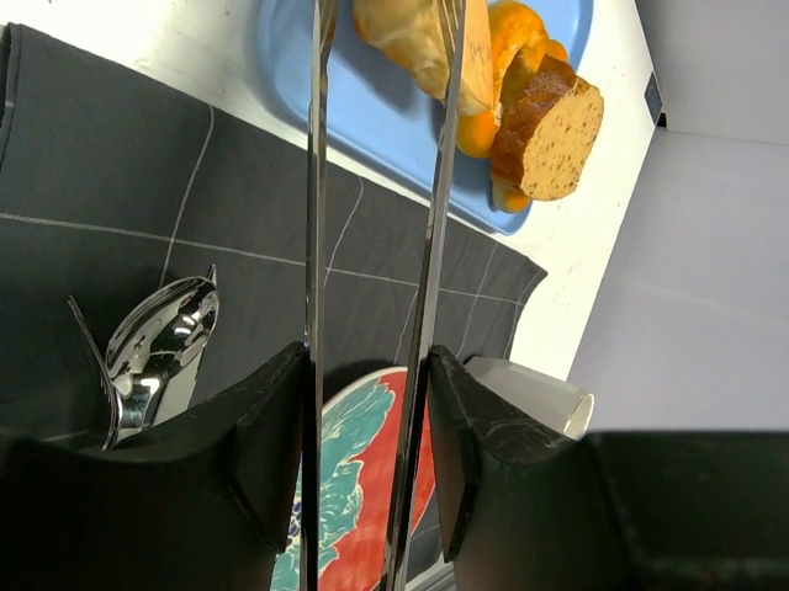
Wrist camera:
Are the robot's fingers to the right of the thin silver utensil at 412,440?

no

Could you check if the brown-crusted bread slice at 544,142 is to the left or right of the thin silver utensil at 412,440 in this image?

right

If the brown-crusted bread slice at 544,142 were picked up and set down at the blue tray at 385,122, which way would it have moved across the image: left or right?

left

is the thin silver utensil at 412,440 down or up from the brown-crusted bread slice at 544,142 in the frame

down

would the blue tray at 385,122 travel farther from the camera or closer to it on its way to the thin silver utensil at 412,440?

closer

Moving the gripper 31 cm ahead, are its fingertips left short of the brown-crusted bread slice at 544,142?

no

The thin silver utensil at 412,440 stays where it is. Does the blue tray at 385,122 need to move up or down in the image to get there?

down

